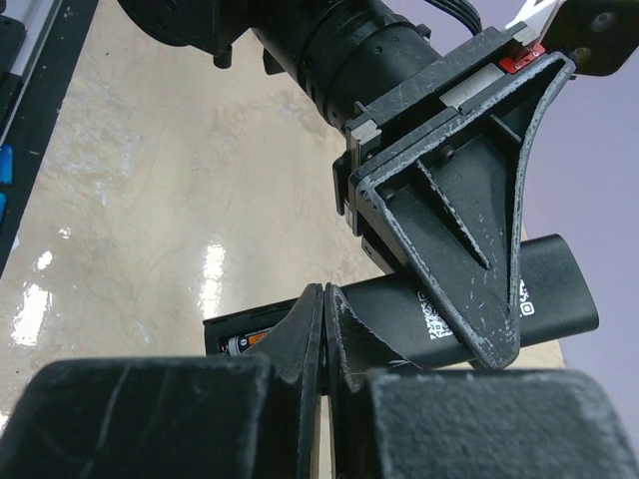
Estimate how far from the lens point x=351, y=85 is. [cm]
17.1 cm
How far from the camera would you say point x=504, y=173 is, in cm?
15.2 cm
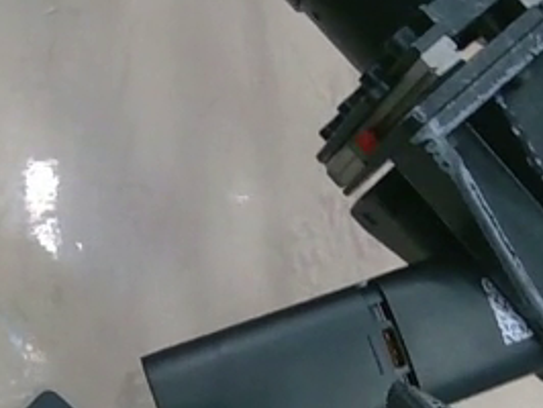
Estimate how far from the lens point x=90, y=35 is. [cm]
47.8 cm
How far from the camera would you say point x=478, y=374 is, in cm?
21.8 cm
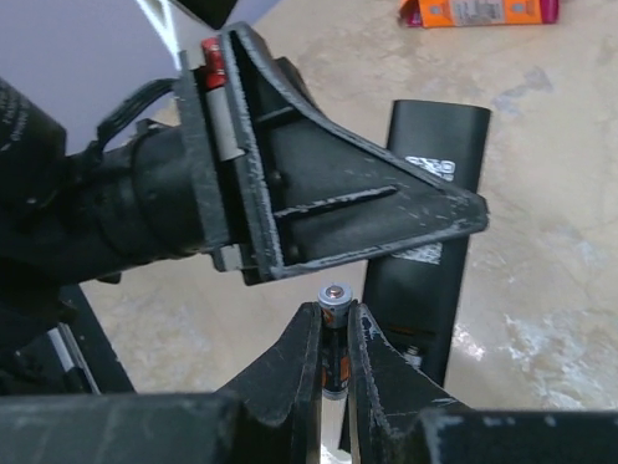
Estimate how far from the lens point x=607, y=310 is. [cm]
32.1 cm
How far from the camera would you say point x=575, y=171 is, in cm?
37.7 cm
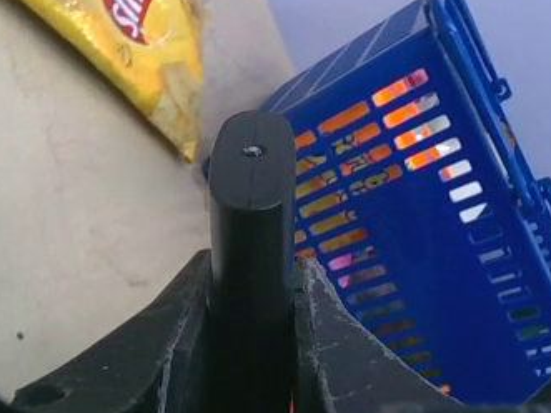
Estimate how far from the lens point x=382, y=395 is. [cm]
8.0 cm
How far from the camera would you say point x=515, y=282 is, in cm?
43.2 cm
